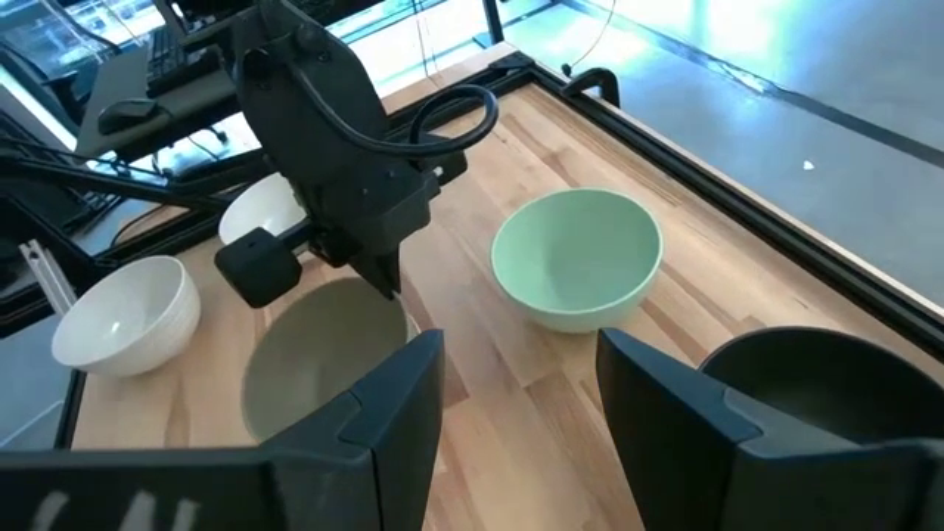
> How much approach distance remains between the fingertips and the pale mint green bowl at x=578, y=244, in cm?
37.4
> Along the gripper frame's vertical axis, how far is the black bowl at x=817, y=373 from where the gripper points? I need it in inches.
down: 5.1
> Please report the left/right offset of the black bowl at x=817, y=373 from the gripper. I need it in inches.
right: 8.8
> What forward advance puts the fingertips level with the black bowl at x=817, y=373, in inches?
7.4
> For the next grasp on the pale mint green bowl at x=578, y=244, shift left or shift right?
right
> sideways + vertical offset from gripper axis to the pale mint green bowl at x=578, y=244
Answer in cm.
right: 8.9 / down: 9.6
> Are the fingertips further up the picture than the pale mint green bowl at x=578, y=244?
no
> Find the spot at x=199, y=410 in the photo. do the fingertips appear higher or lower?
higher
